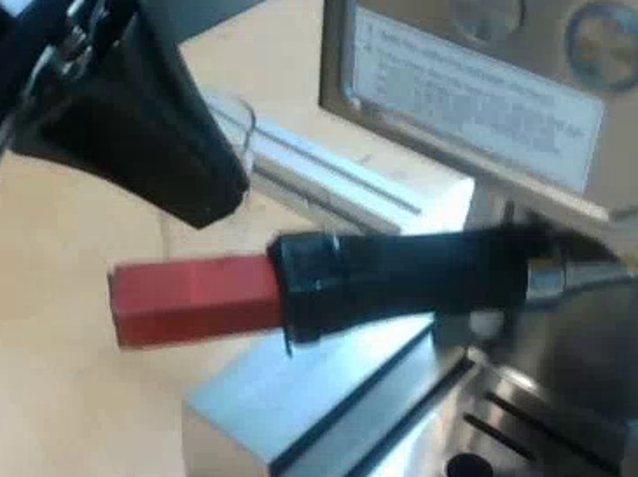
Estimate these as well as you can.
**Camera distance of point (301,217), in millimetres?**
632 millimetres

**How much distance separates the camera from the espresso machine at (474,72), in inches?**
10.5 inches

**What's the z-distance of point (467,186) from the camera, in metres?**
0.578 metres

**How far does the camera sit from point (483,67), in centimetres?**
26.3 centimetres

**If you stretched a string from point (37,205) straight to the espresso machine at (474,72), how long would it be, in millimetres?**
420 millimetres

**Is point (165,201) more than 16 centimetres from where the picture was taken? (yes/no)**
yes

